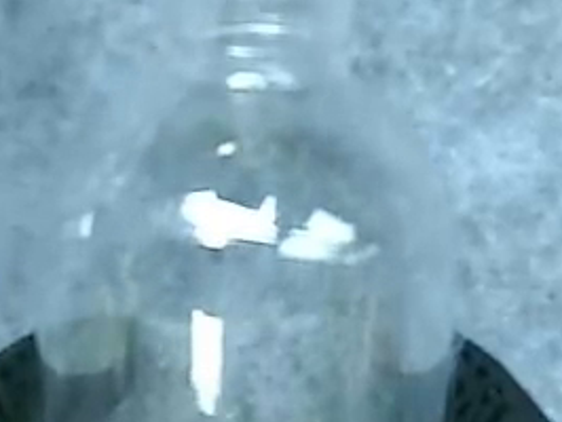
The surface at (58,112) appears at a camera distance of 110 mm.
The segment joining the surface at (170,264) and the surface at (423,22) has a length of 39 mm.
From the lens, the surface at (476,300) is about 114 mm away.
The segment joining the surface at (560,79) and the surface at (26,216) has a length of 64 mm.
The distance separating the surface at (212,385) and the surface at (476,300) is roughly 33 mm.
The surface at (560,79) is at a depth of 107 mm.
